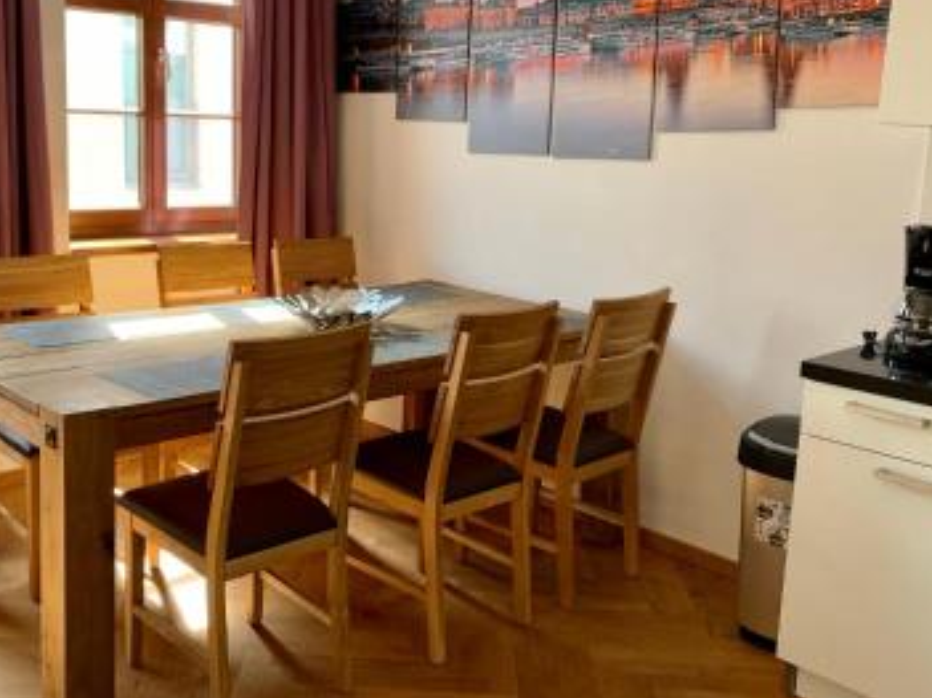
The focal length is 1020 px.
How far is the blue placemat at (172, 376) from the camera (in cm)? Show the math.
Edges: (104, 376), (224, 363)
Physical span ~ 29.6 cm
Span in the image = sqrt((224 - 104)**2 + (376 - 363)**2) = 121 px
Depth = focal length * physical span / span in the image = 1020 * 29.6 / 121 = 249.5 cm
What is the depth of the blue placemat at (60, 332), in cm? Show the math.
Edges: (10, 336), (104, 324)
Physical span ~ 27.3 cm
Span in the image = sqrt((104 - 10)**2 + (336 - 324)**2) = 95 px
Depth = focal length * physical span / span in the image = 1020 * 27.3 / 95 = 293.1 cm
